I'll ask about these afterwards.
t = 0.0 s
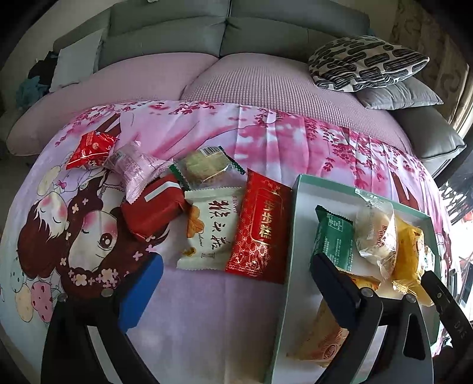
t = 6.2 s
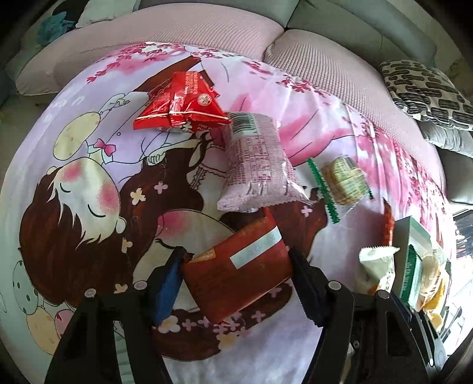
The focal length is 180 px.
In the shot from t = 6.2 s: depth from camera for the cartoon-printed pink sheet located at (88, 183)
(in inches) 5 inches
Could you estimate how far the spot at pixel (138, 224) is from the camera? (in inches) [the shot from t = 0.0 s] 6 inches
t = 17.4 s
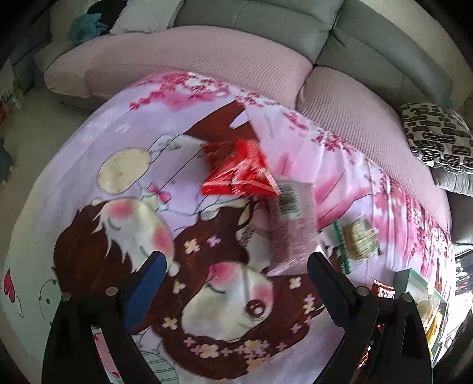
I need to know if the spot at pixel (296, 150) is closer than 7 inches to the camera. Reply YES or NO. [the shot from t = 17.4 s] NO
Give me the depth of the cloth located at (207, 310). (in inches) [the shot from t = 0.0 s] 6 inches
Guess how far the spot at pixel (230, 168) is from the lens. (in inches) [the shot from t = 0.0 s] 9 inches
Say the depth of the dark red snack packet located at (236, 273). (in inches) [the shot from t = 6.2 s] 4 inches
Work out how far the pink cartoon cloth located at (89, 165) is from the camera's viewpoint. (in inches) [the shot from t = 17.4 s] 7 inches
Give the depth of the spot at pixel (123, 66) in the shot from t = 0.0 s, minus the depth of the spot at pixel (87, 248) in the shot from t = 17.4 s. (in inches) 16 inches
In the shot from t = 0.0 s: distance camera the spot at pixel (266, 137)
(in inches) 11 inches
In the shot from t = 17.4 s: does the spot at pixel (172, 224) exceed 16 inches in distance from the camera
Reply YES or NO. NO
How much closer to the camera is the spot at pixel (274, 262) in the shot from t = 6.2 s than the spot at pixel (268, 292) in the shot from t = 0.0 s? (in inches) 2 inches
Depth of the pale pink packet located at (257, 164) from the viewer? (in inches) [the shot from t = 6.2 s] 5 inches
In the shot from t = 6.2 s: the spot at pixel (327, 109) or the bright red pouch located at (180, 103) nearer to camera The bright red pouch located at (180, 103)
